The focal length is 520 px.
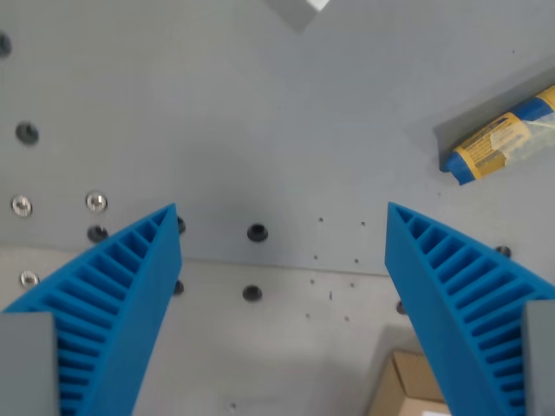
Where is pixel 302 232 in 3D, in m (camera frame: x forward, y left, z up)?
(0.448, -0.020, -0.011)

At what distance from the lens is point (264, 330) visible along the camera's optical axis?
19.25 inches

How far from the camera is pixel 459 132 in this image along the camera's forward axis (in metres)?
0.41

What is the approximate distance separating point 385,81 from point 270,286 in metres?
0.20

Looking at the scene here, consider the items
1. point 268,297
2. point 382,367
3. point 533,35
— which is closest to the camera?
point 533,35

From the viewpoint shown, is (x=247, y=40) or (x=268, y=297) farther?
(x=268, y=297)

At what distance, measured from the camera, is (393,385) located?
47.4 cm

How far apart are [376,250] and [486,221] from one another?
0.308 feet

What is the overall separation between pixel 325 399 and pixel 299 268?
0.493 ft

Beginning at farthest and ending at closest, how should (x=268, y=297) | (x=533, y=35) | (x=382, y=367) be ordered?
(x=382, y=367) > (x=268, y=297) > (x=533, y=35)

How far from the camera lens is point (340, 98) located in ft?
1.32

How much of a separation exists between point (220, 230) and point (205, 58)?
0.14m

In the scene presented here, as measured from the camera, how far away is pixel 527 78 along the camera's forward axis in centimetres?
39.6

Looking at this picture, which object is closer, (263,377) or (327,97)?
(327,97)

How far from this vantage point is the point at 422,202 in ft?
1.43

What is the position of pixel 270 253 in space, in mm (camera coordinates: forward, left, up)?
(456, 7, -30)

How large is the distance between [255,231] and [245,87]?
121mm

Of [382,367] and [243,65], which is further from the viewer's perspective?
[382,367]

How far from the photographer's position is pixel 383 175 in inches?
16.83

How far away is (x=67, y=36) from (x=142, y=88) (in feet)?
0.20

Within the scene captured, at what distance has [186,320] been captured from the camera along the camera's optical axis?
48.4cm

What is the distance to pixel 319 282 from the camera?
0.47 meters

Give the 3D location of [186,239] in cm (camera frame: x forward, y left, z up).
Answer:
(45.0, 7.9, -1.7)
